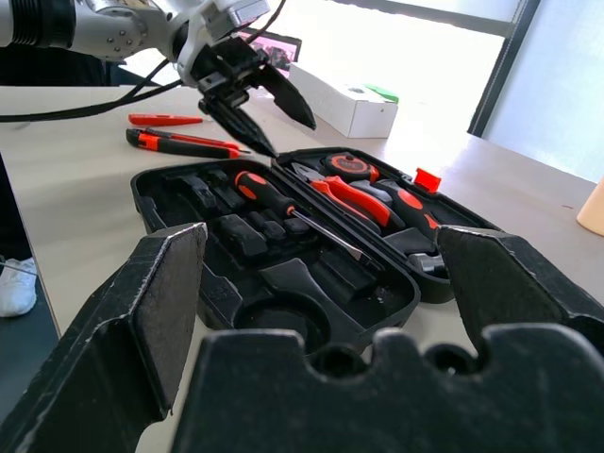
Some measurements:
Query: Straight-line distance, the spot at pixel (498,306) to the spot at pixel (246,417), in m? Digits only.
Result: 0.056
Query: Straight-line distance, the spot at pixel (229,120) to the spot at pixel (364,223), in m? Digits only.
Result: 0.162
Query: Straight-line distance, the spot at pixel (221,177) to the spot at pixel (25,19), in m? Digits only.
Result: 0.189
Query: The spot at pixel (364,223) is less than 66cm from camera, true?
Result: Yes
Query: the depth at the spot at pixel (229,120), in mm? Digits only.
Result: 359
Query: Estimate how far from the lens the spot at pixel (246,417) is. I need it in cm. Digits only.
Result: 4.1
